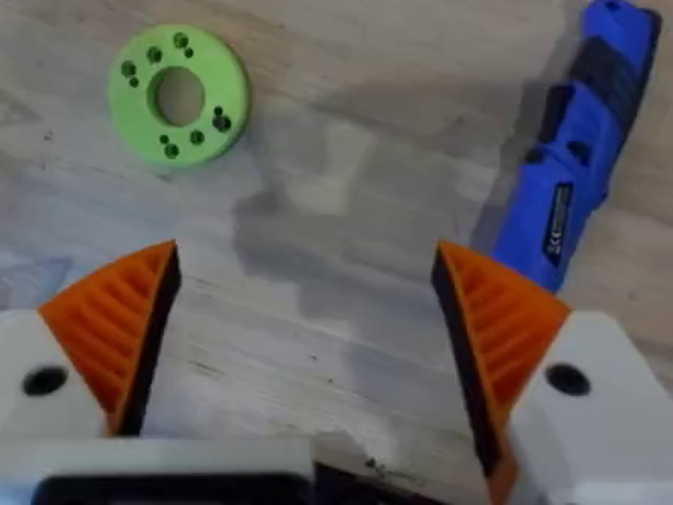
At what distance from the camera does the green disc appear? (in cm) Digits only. 36.6
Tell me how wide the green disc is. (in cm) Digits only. 9.0
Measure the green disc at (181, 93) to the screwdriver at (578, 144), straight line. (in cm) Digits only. 25.3
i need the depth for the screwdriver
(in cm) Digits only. 33.9
